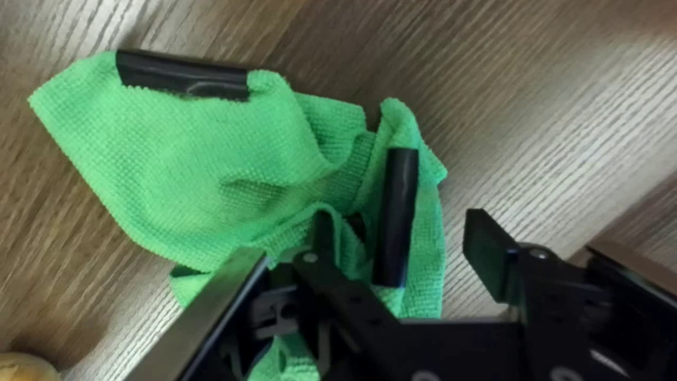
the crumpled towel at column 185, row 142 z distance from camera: 6.1 inches.
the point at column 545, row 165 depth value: 7.0 inches.
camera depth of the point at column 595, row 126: 6.7 inches.
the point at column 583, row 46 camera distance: 6.1 inches.
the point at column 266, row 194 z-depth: 6.5 inches.
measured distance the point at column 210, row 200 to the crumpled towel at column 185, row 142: 1.0 inches.
